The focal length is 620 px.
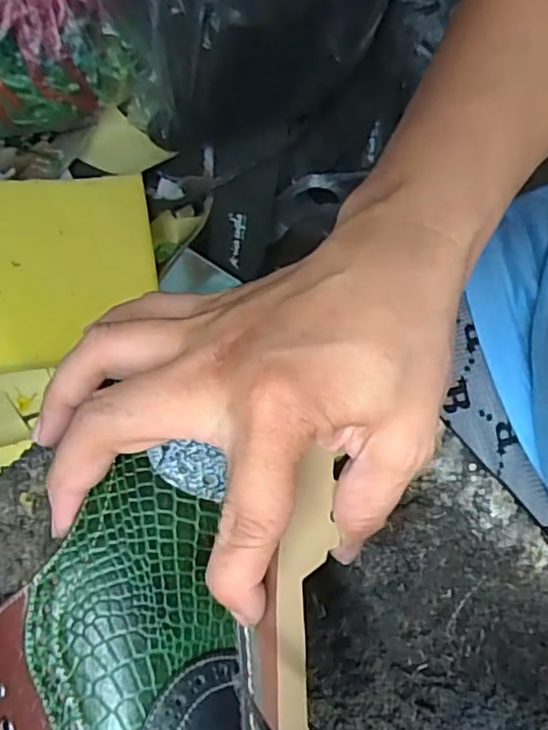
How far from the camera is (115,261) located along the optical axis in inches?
29.42

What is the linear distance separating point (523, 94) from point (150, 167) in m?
0.651

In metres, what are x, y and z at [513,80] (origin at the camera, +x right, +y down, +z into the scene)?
(0.082, -0.097, 0.227)

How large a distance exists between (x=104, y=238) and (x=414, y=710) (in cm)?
62.4

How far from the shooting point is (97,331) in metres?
0.221

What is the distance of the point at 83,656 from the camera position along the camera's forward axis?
0.195m

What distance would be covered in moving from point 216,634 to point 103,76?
0.695m

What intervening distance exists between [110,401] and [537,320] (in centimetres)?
22.0

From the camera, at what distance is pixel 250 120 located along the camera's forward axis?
0.822 meters

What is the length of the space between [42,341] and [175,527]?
521mm

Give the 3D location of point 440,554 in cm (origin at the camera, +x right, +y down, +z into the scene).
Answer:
(8.1, 9.3, 29.6)

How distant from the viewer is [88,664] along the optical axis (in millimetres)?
194

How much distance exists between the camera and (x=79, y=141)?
32.20 inches

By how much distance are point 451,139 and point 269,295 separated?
0.082m

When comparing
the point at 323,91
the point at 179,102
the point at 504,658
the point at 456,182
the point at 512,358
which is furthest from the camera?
the point at 323,91

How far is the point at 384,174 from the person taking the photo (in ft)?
0.763

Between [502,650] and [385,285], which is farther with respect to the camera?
[502,650]

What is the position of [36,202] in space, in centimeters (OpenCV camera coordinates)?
(-27.3, -18.4, 72.1)

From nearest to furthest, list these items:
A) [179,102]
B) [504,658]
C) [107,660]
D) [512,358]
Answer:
[107,660] < [504,658] < [512,358] < [179,102]

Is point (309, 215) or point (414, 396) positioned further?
point (309, 215)

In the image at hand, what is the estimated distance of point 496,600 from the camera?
0.938ft

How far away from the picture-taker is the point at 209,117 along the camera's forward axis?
780 mm

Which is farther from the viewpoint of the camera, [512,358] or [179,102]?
[179,102]
